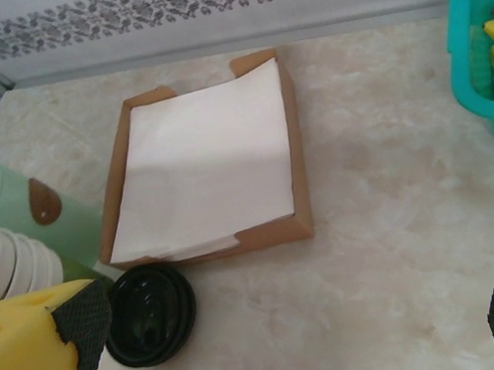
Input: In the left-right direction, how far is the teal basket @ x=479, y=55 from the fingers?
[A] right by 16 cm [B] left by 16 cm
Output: [A]
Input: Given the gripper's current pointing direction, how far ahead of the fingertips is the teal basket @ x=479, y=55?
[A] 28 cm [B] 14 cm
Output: [A]
